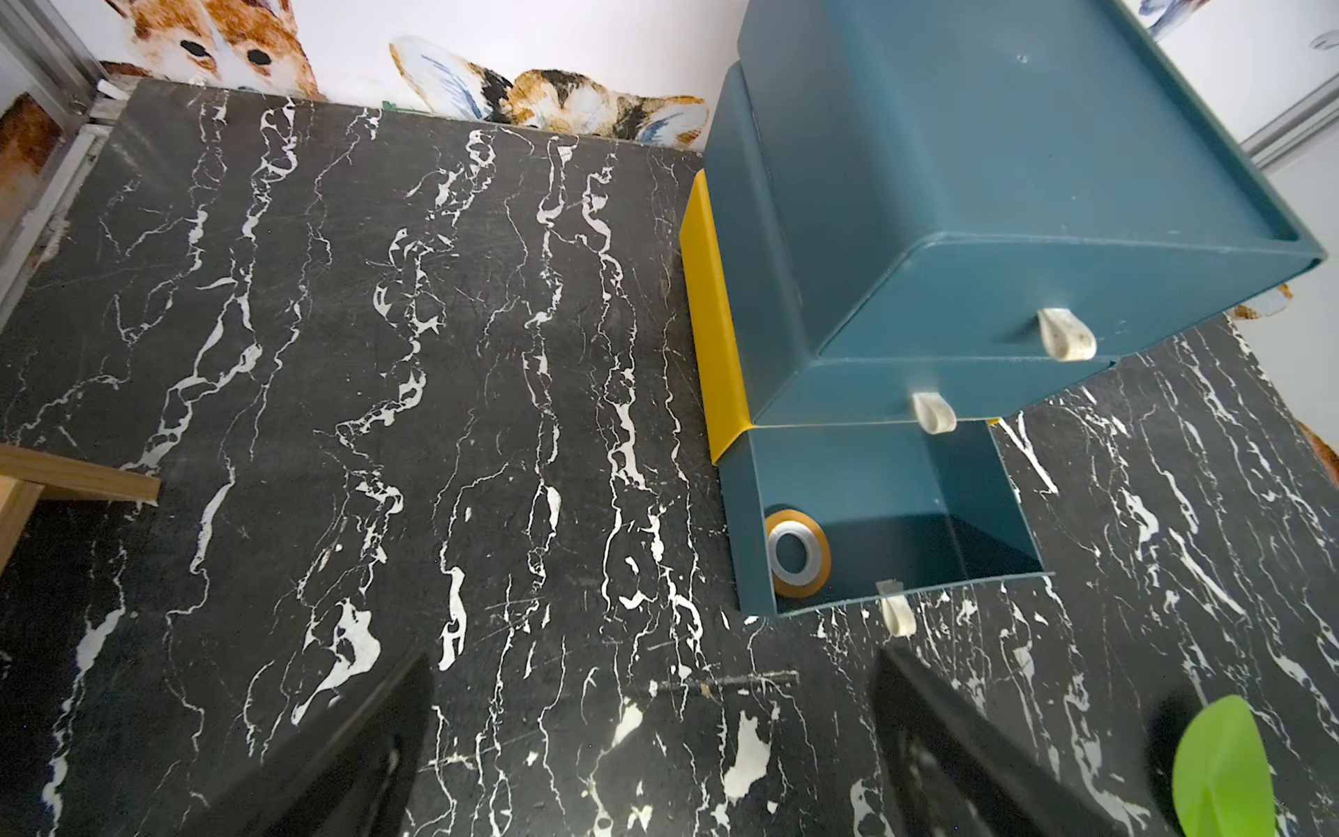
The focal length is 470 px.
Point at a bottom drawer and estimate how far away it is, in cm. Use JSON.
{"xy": [909, 498], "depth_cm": 36.1}
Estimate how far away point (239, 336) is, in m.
0.317
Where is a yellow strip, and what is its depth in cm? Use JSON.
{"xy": [708, 306], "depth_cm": 33.6}
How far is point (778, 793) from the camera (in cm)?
27.3
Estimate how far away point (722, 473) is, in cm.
33.0
